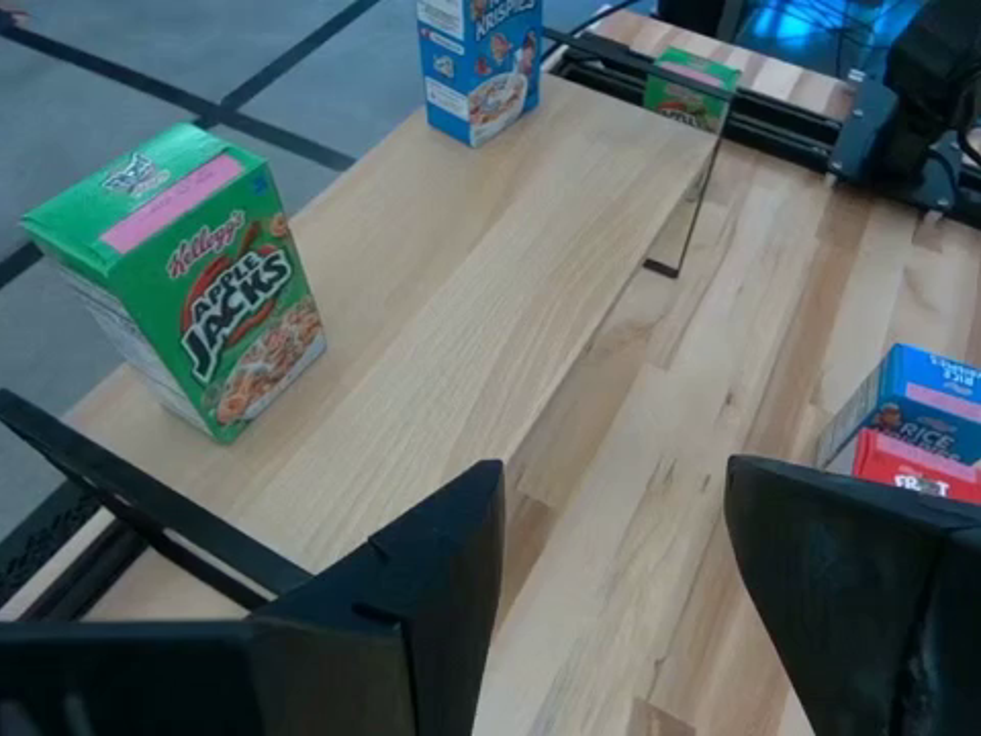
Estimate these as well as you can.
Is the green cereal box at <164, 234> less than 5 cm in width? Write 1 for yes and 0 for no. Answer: 0
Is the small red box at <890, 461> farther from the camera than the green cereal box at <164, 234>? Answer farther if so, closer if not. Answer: farther
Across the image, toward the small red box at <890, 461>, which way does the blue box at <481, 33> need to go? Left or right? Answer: right
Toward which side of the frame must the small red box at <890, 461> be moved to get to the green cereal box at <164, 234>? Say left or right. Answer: left
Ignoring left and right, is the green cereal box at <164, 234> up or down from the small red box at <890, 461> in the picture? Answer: up
